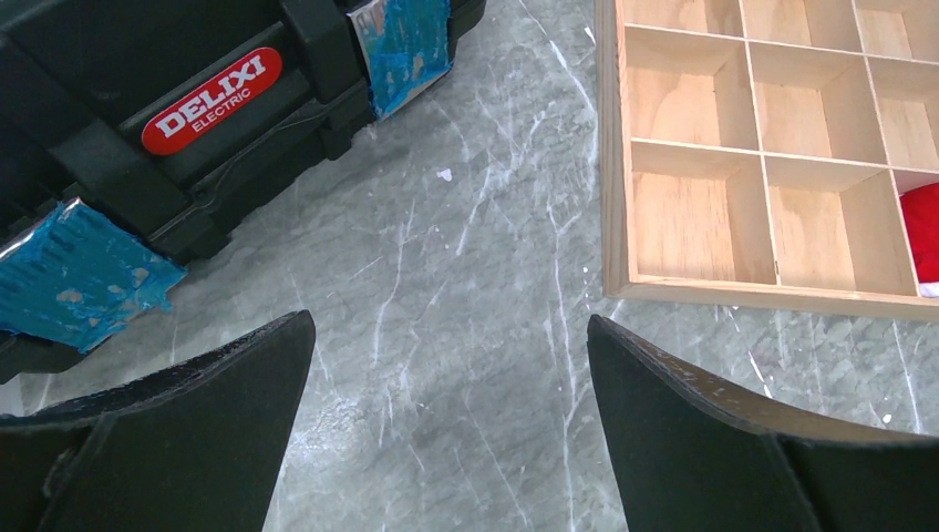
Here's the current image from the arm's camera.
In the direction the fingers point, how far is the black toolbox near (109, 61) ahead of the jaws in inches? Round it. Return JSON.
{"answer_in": 4}
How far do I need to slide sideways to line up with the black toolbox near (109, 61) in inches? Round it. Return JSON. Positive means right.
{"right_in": -5}
